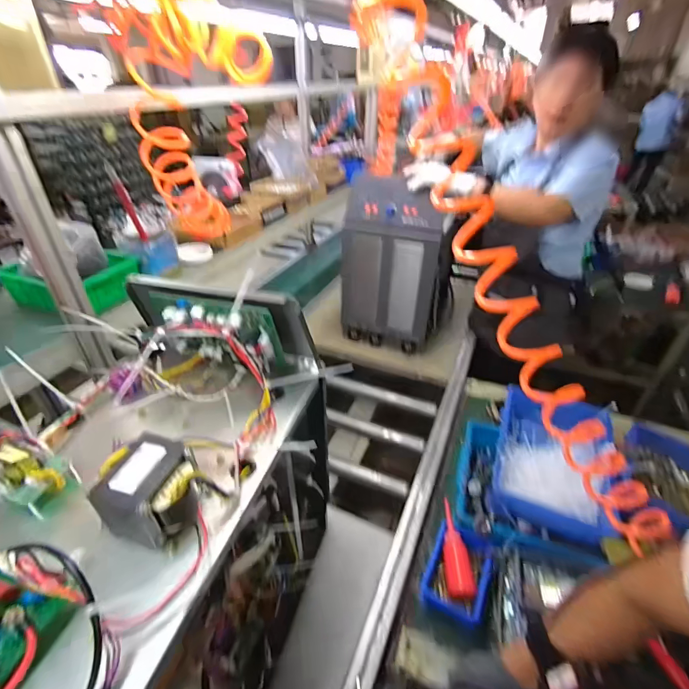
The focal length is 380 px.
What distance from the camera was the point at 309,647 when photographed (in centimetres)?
62.1

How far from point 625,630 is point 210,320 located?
25.04 inches

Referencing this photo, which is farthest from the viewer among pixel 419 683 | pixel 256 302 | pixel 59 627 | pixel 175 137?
pixel 175 137

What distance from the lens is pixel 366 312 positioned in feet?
4.242

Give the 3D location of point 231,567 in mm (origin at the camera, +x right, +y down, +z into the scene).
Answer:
(-142, 277, 463)

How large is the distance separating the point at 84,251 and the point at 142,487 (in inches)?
26.00

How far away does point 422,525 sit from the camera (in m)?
0.830

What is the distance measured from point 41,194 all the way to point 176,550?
57.8cm

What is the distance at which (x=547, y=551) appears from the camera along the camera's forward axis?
70.1cm

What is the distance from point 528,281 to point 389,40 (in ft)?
3.809

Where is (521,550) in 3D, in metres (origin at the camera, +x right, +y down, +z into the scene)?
(0.317, 0.370, 0.696)

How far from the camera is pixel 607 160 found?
3.333 ft

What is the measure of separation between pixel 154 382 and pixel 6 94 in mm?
444

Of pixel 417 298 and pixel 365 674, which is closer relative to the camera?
pixel 365 674

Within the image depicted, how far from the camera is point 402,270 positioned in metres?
1.168

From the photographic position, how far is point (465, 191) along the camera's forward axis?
1.026 meters

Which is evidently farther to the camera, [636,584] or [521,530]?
[521,530]

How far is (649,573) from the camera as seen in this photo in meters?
0.464

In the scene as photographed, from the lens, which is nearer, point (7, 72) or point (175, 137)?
point (175, 137)

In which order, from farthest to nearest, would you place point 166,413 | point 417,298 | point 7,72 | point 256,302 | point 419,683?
point 417,298, point 7,72, point 419,683, point 166,413, point 256,302

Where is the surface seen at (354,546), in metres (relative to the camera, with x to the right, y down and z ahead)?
(0.017, 0.404, 0.755)

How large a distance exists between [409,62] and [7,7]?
4.474ft

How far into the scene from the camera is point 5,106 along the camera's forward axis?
1.628 ft
